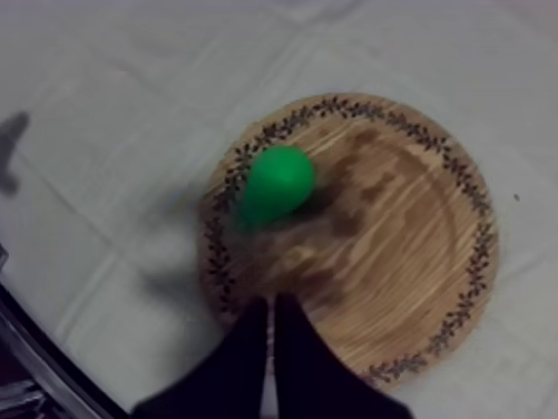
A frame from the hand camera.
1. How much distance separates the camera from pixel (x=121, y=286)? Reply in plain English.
The estimated depth of pixel (x=121, y=286) from the camera is 16.8 inches.
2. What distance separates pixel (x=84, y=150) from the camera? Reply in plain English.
Pixel (x=84, y=150) appears at a camera distance of 18.1 inches.
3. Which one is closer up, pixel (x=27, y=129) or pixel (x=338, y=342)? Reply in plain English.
Of pixel (x=27, y=129) and pixel (x=338, y=342), nearest the camera position is pixel (x=338, y=342).
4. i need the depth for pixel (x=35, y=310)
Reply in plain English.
The estimated depth of pixel (x=35, y=310) from the camera is 16.7 inches.
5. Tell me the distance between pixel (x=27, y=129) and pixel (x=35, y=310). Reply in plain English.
Straight-line distance, pixel (x=27, y=129) to pixel (x=35, y=310): 8.7 inches.
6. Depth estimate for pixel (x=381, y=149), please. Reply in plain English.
The range from the camera to pixel (x=381, y=149) is 17.5 inches.
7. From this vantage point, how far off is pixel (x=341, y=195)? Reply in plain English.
Relative to the camera, pixel (x=341, y=195) sits at a depth of 17.2 inches.
